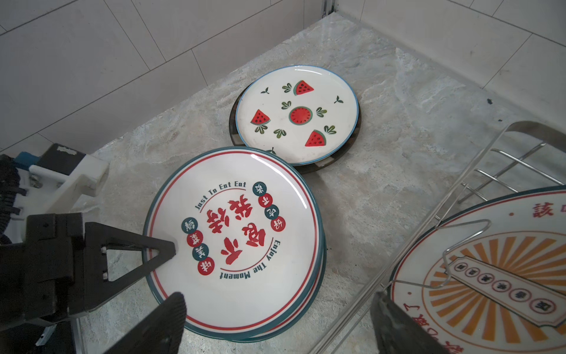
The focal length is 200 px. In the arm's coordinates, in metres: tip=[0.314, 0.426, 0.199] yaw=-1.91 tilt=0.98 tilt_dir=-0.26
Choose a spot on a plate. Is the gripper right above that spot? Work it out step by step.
Plate: pixel (234, 208)
Spot straight below the gripper: (285, 307)
Gap right in the image ≈ -0.065 m
Gap up in the image ≈ 0.111 m
Image right, in the arm's axes = (cos(yaw), sin(yaw)) = (cos(-1.91), sin(-1.91)) = (-0.333, -0.943)
Image up, in the arm's axes = (-sin(yaw), cos(yaw)) = (0.943, -0.333)
Move = gap right × image right + gap up × image up = -0.065 × (-0.333, -0.943) + 0.111 × (0.943, -0.333) = (0.126, 0.024) m
Target = tip + move = (0.314, 0.426) + (0.126, 0.024) = (0.440, 0.450) m
Distance to move = √(0.126² + 0.024²) = 0.128 m
Lined up (within 0.02 m)? 0.128 ≥ 0.02, so no
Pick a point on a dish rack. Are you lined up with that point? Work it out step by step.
Dish rack: pixel (457, 201)
Spot straight below the gripper: (285, 307)
Gap right in the image ≈ 0.243 m
Gap up in the image ≈ 0.120 m
Image right, in the arm's axes = (cos(yaw), sin(yaw)) = (cos(-1.91), sin(-1.91)) = (-0.333, -0.943)
Image up, in the arm's axes = (-sin(yaw), cos(yaw)) = (0.943, -0.333)
Move = gap right × image right + gap up × image up = 0.243 × (-0.333, -0.943) + 0.120 × (0.943, -0.333) = (0.032, -0.269) m
Target = tip + move = (0.314, 0.426) + (0.032, -0.269) = (0.346, 0.157) m
Distance to move = √(0.032² + (-0.269)²) = 0.271 m
Lined up (within 0.02 m)? 0.271 ≥ 0.02, so no
